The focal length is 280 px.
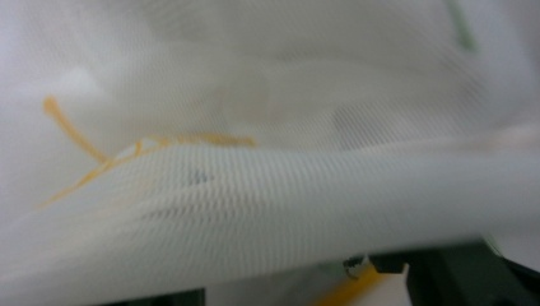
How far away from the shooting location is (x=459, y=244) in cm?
6.2

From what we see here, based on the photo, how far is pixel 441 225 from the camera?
0.065 m

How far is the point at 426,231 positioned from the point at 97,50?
0.218 metres

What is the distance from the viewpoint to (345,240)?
66 millimetres

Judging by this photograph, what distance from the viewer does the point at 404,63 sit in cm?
17.8

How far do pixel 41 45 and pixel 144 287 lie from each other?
0.215 metres

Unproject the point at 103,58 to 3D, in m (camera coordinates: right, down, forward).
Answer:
(-0.114, -0.065, 0.188)

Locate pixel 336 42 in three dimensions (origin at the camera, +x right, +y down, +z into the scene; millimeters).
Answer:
(44, -73, 183)

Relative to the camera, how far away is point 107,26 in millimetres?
187

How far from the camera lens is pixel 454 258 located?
0.059 m

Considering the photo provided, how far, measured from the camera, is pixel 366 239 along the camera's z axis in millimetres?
66

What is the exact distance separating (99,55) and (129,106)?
4.6 centimetres

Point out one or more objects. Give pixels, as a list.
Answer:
- mesh-like cloth (266, 191)

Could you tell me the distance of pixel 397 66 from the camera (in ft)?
0.586
